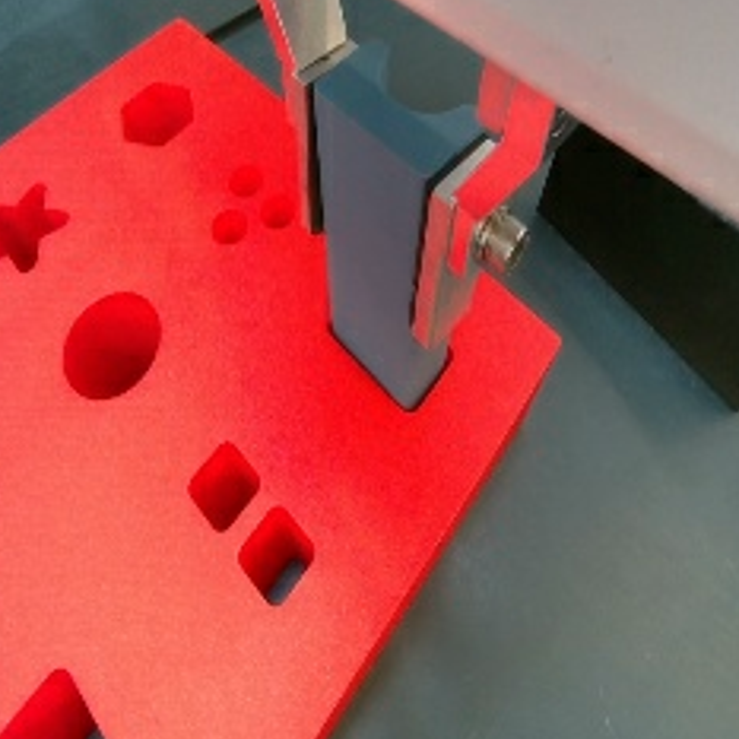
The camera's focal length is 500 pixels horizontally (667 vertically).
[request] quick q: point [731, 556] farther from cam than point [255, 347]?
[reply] Yes.
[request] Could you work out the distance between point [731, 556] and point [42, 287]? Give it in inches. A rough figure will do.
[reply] 11 inches.
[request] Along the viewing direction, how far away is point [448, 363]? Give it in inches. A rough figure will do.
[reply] 7 inches.
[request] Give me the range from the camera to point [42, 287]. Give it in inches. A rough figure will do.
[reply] 7 inches.
